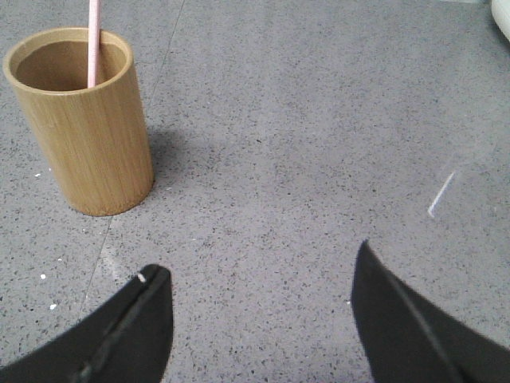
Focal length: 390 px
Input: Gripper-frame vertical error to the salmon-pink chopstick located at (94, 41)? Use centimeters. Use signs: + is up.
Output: 6.5
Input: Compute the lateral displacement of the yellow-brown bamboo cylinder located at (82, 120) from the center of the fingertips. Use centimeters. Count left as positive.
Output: 11.5
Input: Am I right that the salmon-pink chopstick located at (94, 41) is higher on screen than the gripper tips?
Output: Yes.
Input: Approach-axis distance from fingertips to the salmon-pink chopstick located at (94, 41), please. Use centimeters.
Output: 20.5
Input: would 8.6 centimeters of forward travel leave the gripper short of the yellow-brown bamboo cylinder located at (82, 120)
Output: Yes.
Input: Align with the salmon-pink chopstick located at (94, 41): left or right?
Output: left
